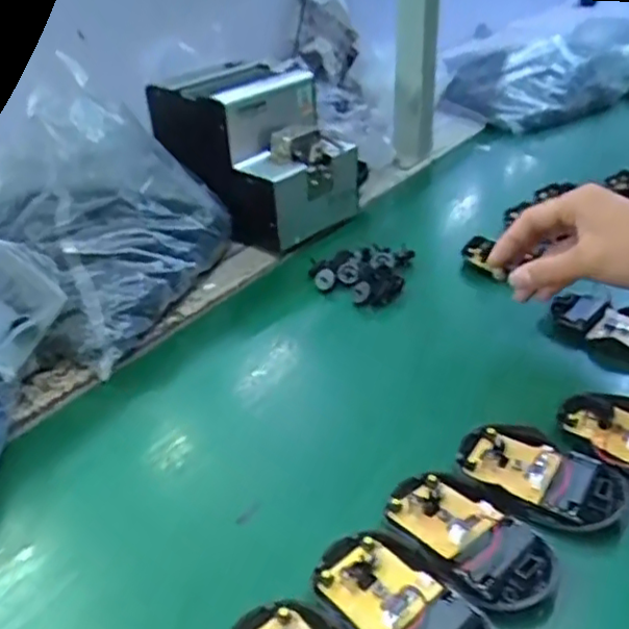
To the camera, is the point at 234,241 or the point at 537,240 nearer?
the point at 537,240

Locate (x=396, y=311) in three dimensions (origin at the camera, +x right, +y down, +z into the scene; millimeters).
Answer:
(72, -2, 578)

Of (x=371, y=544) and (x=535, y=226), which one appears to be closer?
(x=371, y=544)

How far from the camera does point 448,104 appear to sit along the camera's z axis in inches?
40.69

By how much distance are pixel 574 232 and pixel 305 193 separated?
0.910 feet

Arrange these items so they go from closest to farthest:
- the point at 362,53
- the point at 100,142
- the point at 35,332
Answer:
1. the point at 35,332
2. the point at 100,142
3. the point at 362,53

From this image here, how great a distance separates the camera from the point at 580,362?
0.507m

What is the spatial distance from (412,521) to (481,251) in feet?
1.065

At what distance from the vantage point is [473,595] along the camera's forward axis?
0.330 meters

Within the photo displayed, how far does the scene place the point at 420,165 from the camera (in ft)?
2.912

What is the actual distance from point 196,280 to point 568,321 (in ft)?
1.063

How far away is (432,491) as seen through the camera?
38.4cm

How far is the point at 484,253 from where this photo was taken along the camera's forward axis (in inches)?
24.33

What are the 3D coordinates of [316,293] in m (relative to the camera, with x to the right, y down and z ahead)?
(0.001, -0.019, 0.595)

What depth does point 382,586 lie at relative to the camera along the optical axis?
0.331 meters

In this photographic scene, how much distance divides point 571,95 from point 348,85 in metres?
0.351

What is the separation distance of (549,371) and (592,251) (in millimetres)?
121

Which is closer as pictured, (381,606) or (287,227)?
(381,606)

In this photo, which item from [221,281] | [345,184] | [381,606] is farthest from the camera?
[345,184]

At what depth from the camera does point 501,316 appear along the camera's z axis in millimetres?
556

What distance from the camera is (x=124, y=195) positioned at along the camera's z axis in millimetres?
553

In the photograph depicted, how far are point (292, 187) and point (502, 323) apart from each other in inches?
9.38

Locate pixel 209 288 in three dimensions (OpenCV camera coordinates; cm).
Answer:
(-9.8, -2.4, 61.5)
